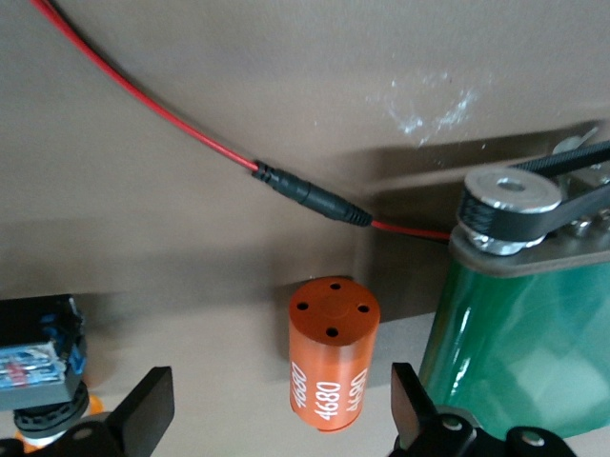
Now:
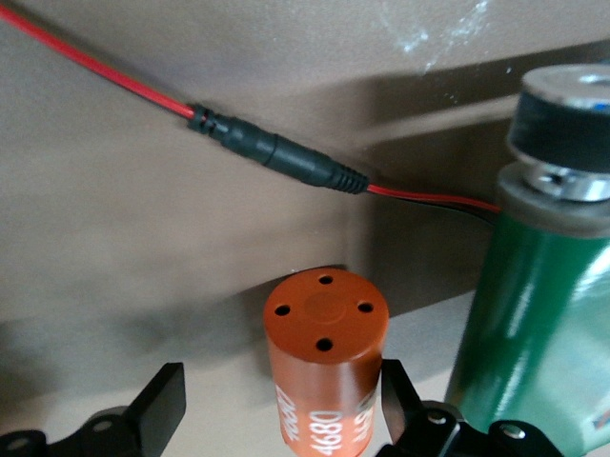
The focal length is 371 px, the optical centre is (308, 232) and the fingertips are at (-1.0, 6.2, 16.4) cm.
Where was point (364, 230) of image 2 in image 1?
[367, 252]
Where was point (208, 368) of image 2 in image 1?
[238, 346]
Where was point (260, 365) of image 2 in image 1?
[278, 348]
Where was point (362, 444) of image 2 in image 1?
[354, 414]
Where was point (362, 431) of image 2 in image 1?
[354, 403]
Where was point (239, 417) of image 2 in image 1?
[257, 389]
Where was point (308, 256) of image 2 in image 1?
[323, 267]
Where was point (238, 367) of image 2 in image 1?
[261, 347]
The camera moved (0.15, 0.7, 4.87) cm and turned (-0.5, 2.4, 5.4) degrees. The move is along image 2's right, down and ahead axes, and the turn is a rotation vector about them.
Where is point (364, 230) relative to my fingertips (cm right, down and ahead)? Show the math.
In image 1: (367, 252)
Lens distortion: small
With the camera's turn undone = (367, 252) rotated by (0.5, -2.4, -5.4) degrees = (353, 244)
Parallax in y = 244 - 230 = 14 px
Pixels from centre = 244 - 232 = 12 px
Depth = (focal length * move down - pixels from centre * move ahead) / parallax = (371 * 0.7 - 12 * 4.87) / 14 = (259.7 - 58.44) / 14 = 201.26 / 14 = 14.4 cm
Right of the camera = (x - centre x) * depth / focal length = (364 - 308) * 14.4 / 371 = 2.2 cm
Down from the camera = (y - centre y) * depth / focal length = (230 - 232) * 14.4 / 371 = -0.1 cm
Offset = (right, down, depth) - fingertips = (2.2, -0.1, 14.4) - (-1.0, 6.2, 16.4) = (3.2, -6.3, -2.0) cm
Between the fingers? no
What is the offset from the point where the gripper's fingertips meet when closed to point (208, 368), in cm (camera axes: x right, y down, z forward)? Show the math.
In image 1: (238, 346)
Lens distortion: small
With the camera's turn undone = (238, 346) rotated by (0.5, -2.4, -5.4) degrees = (233, 350)
Parallax in x = 233 - 208 = 25 px
Pixels from centre = 233 - 308 = -75 px
Depth = (focal length * move right - pixels from centre * move ahead) / parallax = (371 * 0.15 - (-75) * 4.87) / 25 = (55.65 - (-365.25)) / 25 = 420.9 / 25 = 16.8 cm
Right of the camera = (x - centre x) * depth / focal length = (208 - 308) * 16.8 / 371 = -4.5 cm
Down from the camera = (y - centre y) * depth / focal length = (368 - 232) * 16.8 / 371 = 6.2 cm
Offset = (right, down, depth) - fingertips = (-4.5, 6.2, 16.8) - (-1.0, 6.2, 16.4) = (-3.5, 0.0, 0.4) cm
Between the fingers? maybe
